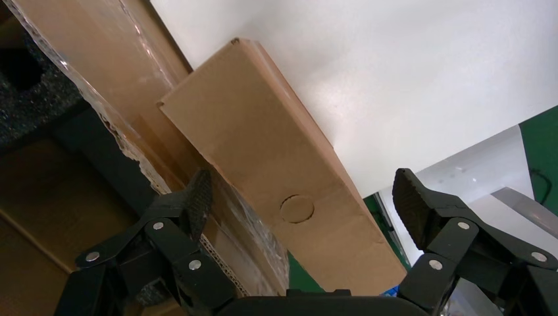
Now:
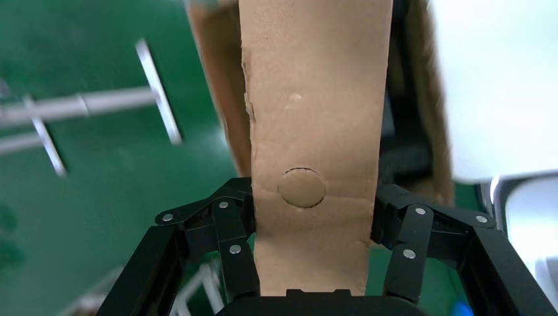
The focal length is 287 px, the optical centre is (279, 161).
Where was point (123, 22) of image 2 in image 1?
out of view
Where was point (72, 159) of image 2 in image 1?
out of view
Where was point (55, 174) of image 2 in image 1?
out of view
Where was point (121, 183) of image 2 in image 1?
out of view
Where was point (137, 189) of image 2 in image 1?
out of view
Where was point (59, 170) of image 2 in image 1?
out of view
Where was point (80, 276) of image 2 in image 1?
out of view
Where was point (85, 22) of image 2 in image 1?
out of view
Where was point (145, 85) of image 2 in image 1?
out of view
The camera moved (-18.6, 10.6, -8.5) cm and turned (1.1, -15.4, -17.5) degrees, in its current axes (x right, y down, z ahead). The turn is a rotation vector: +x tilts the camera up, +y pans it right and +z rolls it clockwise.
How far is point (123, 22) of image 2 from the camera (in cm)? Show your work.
Match in image 1: out of view, so can't triangulate
Depth by eye ~ 110.2 cm
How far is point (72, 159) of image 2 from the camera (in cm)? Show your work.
Match in image 1: out of view, so can't triangulate
Depth by eye ~ 150.8 cm
